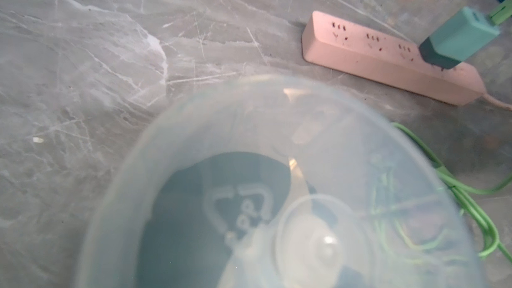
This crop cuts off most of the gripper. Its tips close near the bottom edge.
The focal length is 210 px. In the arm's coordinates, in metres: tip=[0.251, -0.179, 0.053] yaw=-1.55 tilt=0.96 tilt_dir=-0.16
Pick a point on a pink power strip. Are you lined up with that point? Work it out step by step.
Pink power strip: pixel (345, 46)
Where the gripper would land if lowered straight down: (225, 279)
Gap right in the image ~ 0.111 m
Gap up in the image ~ 0.199 m
Image right, in the arm's axes = (cos(yaw), sin(yaw)) = (cos(-1.55), sin(-1.55)) = (0.021, -1.000)
Image up, in the arm's axes = (-sin(yaw), cos(yaw)) = (1.000, 0.021)
Move = gap right * image right + gap up * image up = 0.111 * (0.021, -1.000) + 0.199 * (1.000, 0.021) = (0.201, -0.107) m
Target = tip + move = (0.251, -0.179) + (0.201, -0.107) = (0.452, -0.286) m
Length of the move = sqrt(0.201**2 + (-0.107)**2) = 0.228 m
Lined up (within 0.02 m)? 0.228 >= 0.02, so no
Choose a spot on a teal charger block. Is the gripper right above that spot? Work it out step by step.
Teal charger block: pixel (469, 31)
Where the gripper would land if lowered straight down: (225, 279)
Gap right in the image ~ 0.222 m
Gap up in the image ~ 0.203 m
Image right, in the arm's axes = (cos(yaw), sin(yaw)) = (cos(-1.55), sin(-1.55)) = (0.021, -1.000)
Image up, in the arm's axes = (-sin(yaw), cos(yaw)) = (1.000, 0.021)
Move = gap right * image right + gap up * image up = 0.222 * (0.021, -1.000) + 0.203 * (1.000, 0.021) = (0.208, -0.218) m
Target = tip + move = (0.251, -0.179) + (0.208, -0.218) = (0.459, -0.397) m
Length of the move = sqrt(0.208**2 + (-0.218)**2) = 0.301 m
Lined up (within 0.02 m)? 0.301 >= 0.02, so no
